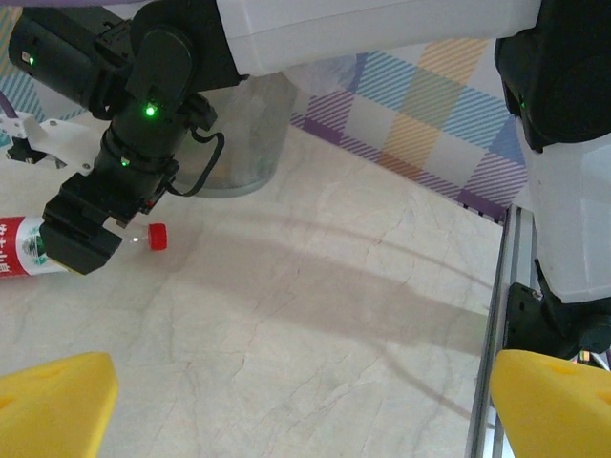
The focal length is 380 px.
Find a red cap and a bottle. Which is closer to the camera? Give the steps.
Red cap: pixel (158, 233), depth ≈ 45.0 cm
Bottle: pixel (24, 257), depth ≈ 36.5 cm
Depths: 36.5 < 45.0
Answer: bottle
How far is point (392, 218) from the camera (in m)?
0.598
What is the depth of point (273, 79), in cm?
44.4
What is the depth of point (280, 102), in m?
0.482
